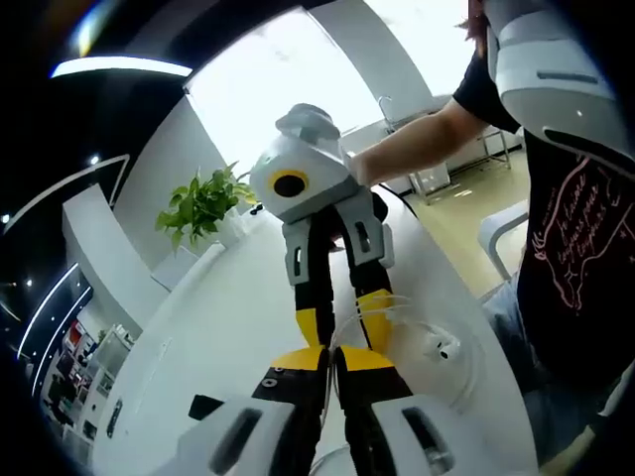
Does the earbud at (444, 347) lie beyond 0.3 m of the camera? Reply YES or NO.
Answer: NO
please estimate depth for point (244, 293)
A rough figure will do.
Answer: 0.36 m
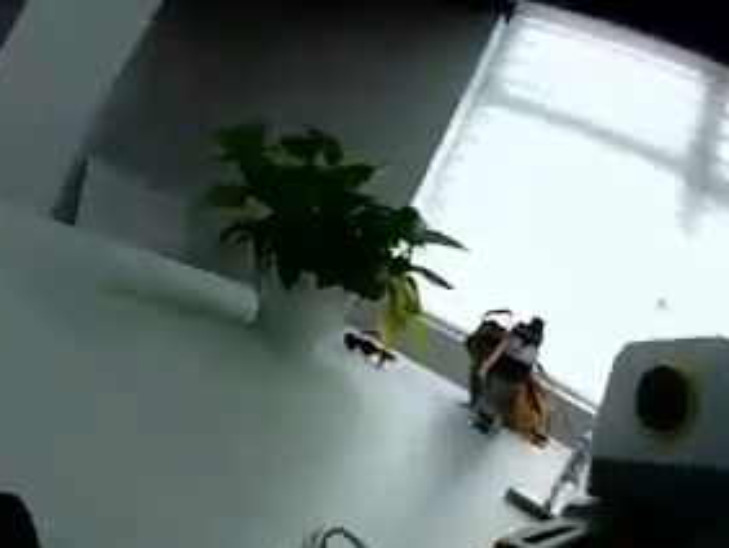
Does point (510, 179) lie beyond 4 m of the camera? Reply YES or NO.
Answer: NO
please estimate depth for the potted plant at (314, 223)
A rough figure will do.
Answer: 0.83 m
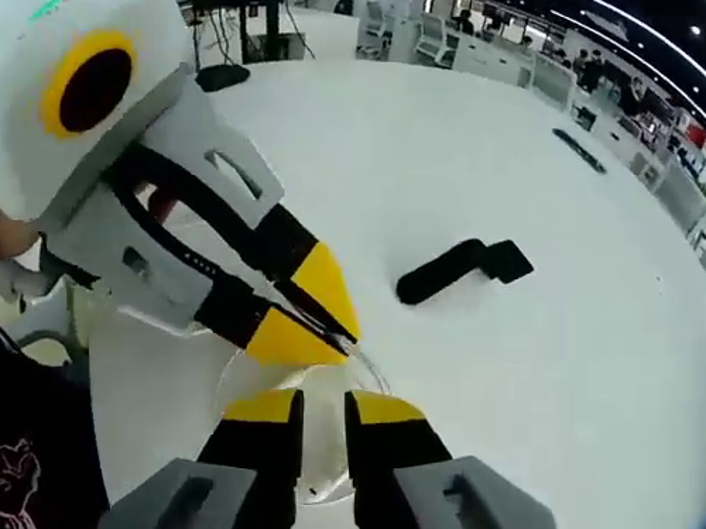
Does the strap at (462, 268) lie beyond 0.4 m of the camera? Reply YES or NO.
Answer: NO
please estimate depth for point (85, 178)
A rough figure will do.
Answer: 0.06 m
